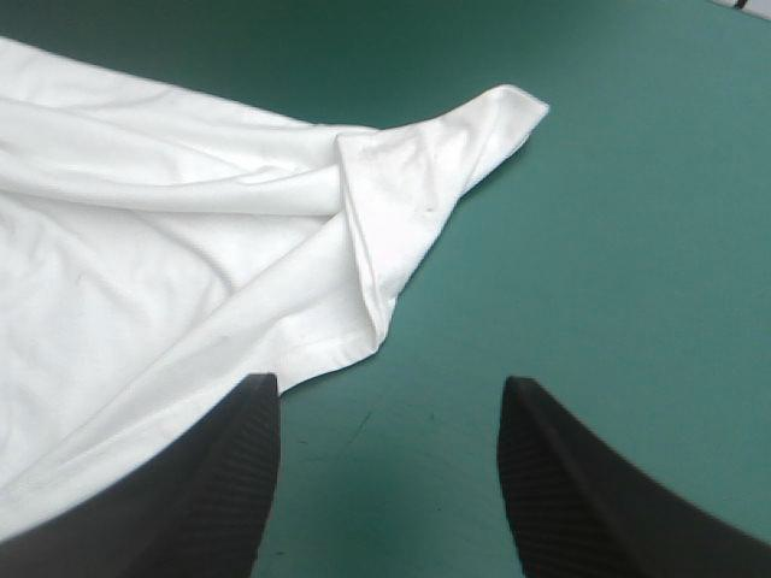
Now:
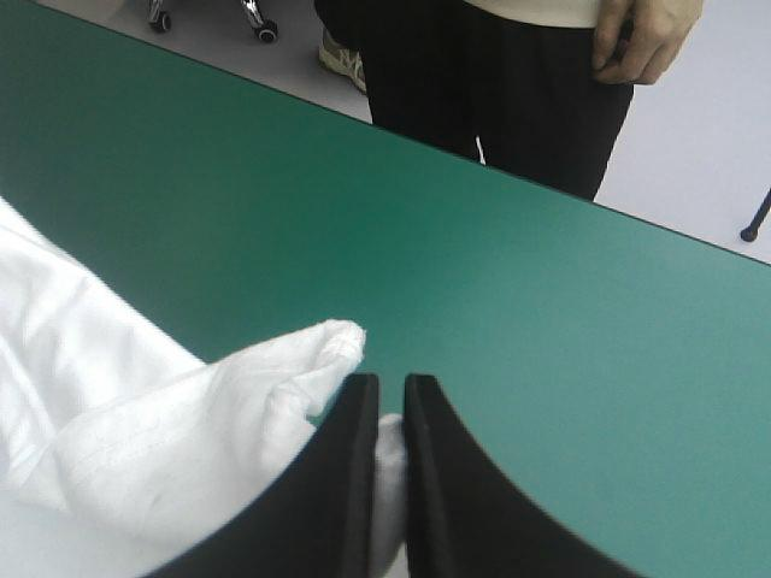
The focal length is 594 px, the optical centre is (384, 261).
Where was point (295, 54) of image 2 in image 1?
out of view
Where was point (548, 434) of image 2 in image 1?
[556, 119]
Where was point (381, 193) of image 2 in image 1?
out of view
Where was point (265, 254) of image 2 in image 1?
out of view
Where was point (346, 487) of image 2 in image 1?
on the gripper
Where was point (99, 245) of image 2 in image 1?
out of view
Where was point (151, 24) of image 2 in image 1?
out of view
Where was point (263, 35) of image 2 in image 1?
out of view
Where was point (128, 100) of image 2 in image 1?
out of view
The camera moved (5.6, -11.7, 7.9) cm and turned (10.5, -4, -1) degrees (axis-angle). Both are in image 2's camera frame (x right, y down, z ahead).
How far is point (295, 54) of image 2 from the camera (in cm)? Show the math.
Match in image 1: out of view, so can't triangulate
Estimated depth ≈ 166.1 cm
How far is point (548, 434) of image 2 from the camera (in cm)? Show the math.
Match in image 1: (556, 119)
Lens distortion: small
Without the rotation = (556, 119) rotated by (-10.5, 4, 1) degrees = (598, 232)
Shift in y = 232 − 434 = -202 px
Pixels from centre = 232 − 261 = -29 px
Depth = (focal length × move down − pixels from centre × move ahead) / shift = (594 × (-11.7) − (-29) × 7.9) / (-202) = (-6949.8 − (-229.1)) / (-202) = -6720.7 / (-202) = 33.3 cm
